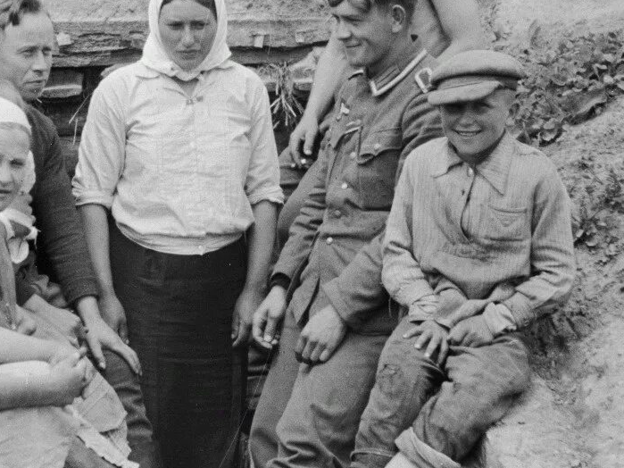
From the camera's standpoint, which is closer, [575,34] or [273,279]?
[273,279]

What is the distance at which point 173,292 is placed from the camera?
4.66 meters

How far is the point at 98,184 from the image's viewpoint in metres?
4.65

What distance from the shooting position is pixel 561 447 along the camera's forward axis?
3.93m

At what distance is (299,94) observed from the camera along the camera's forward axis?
6448 mm

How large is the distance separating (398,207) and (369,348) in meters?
0.54

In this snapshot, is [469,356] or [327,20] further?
[327,20]

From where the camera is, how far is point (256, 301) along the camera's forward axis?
15.6ft

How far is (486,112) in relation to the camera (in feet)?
12.9

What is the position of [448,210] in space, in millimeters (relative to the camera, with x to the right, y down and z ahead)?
(445, -79, 4015)

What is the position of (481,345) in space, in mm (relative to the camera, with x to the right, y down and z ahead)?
(543, 356, 3986)

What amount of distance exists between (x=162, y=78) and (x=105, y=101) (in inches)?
9.2

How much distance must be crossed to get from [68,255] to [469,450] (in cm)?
157

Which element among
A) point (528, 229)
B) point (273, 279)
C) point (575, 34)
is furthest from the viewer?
point (575, 34)

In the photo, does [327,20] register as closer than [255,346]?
No

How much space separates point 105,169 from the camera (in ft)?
15.2

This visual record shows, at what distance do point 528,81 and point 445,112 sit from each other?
1.92 metres

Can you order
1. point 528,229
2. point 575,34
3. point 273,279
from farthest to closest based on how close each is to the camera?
point 575,34, point 273,279, point 528,229

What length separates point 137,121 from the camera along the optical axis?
4610 mm

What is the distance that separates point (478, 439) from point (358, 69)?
143 cm

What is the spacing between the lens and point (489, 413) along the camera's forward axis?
3969 millimetres

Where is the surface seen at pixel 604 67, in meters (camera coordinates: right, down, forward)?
(1.34, -0.76, 5.63)

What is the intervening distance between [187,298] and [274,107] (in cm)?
200
